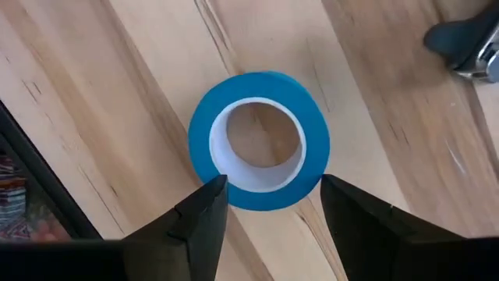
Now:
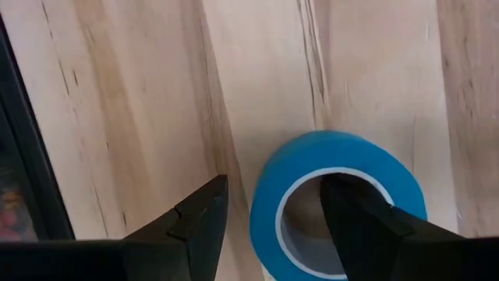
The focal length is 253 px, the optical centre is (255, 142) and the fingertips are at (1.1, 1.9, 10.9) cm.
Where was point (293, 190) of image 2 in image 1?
[216, 126]
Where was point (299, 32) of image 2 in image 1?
out of view
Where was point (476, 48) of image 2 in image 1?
out of view
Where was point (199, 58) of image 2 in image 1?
[121, 44]
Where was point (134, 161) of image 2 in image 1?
[104, 144]
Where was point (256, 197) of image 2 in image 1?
[190, 136]
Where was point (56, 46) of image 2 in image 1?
[14, 67]
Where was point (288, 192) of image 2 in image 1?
[212, 129]
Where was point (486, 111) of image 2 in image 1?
[365, 12]
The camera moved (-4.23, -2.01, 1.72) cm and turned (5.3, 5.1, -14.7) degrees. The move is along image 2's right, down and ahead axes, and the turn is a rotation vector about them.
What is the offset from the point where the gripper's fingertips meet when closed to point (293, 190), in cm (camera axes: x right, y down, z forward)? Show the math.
Match in image 1: (216, 126)
Lens distortion: small
Corrected for the turn = (216, 126) rotated by (-5.3, -5.1, 14.7) degrees = (195, 137)
Parallax in x = 195 − 293 = -98 px
Pixels from centre = 195 − 255 = -60 px
Depth = (focal length × move right − pixels from centre × move ahead) ÷ parallax = (253 × (-4.23) − (-60) × 1.72) ÷ (-98) = (-1070.19 − (-103.2)) ÷ (-98) = -966.99 ÷ (-98) = 9.9 cm
Right of the camera = (x − centre x) × depth ÷ focal length = (293 − 255) × 9.9 ÷ 253 = 1.5 cm
Down from the camera = (y − centre y) × depth ÷ focal length = (190 − 142) × 9.9 ÷ 253 = 1.9 cm
From the fingertips = (right, down, depth) − fingertips = (1.5, 1.9, 9.9) − (1.1, 1.9, 10.9) = (0.4, 0.0, -1.0) cm
If I closed now, would that point be between the fingertips? yes
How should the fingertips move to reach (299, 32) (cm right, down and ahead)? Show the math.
Match in image 1: out of view, so can't triangulate
Estimated depth ≈ 10.3 cm
Right of the camera = (x − centre x) × depth ÷ focal length = (299 − 255) × 10.3 ÷ 253 = 1.8 cm
Down from the camera = (y − centre y) × depth ÷ focal length = (32 − 142) × 10.3 ÷ 253 = -4.5 cm
From the fingertips = (right, down, depth) − fingertips = (1.8, -4.5, 10.3) − (1.1, 1.9, 10.9) = (0.7, -6.4, -0.6) cm
If I closed now, would that point be between the fingertips? no
